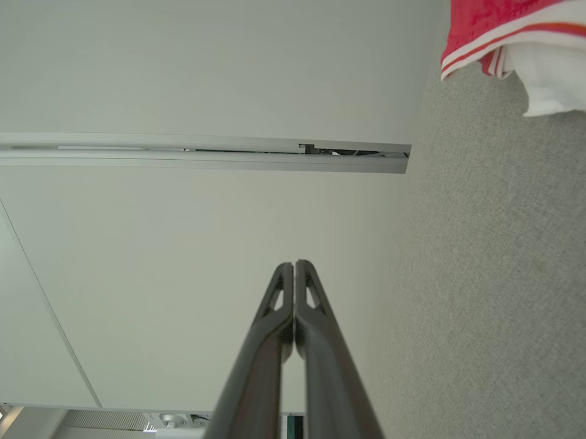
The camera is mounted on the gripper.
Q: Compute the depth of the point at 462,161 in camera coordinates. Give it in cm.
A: 25.0 cm from the camera.
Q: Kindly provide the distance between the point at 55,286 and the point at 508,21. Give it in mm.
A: 907 mm
